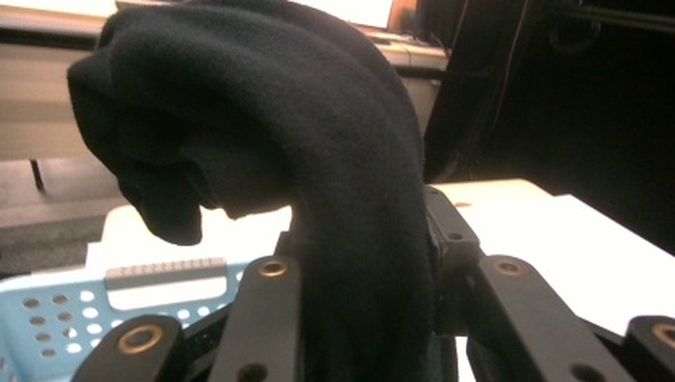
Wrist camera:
Input: I'd like to know the distance between the fabric seen at column 318, row 159 and the spot at column 222, row 326. I need it in mm. Just the number.
Output: 38
Input: The fabric seen at column 318, row 159 or the spot at column 26, row 233: which one is nearer the camera?
Output: fabric seen at column 318, row 159
Input: Checking: how far is the spot at column 513, row 130 from my camera right now in mm? Just the number.
Output: 1556
Input: Is the spot at column 117, row 303 at less than 200 mm from the camera?
Output: no
Input: Not the pixel distance, the real one: how far is the spot at column 28, row 253 from the spot at column 26, row 233 in mm? Just the number.
Output: 118
